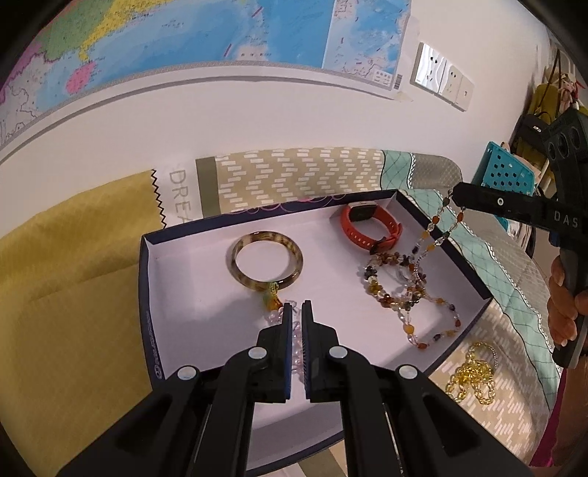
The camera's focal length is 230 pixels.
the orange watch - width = 0.067 metres
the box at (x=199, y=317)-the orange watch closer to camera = the box
